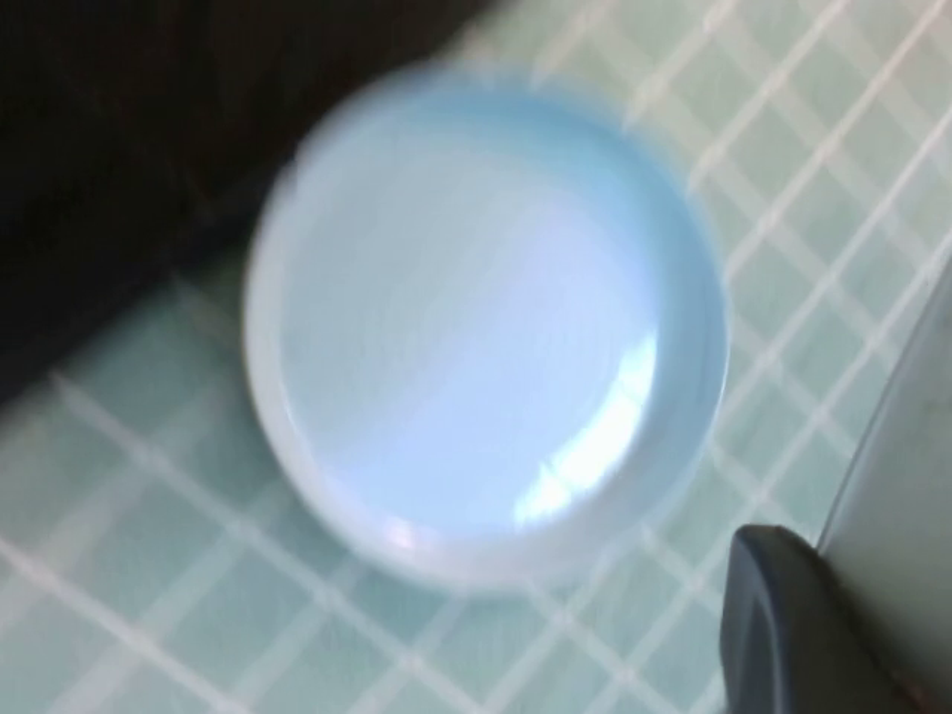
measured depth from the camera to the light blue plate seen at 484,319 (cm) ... 36
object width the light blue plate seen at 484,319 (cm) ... 19
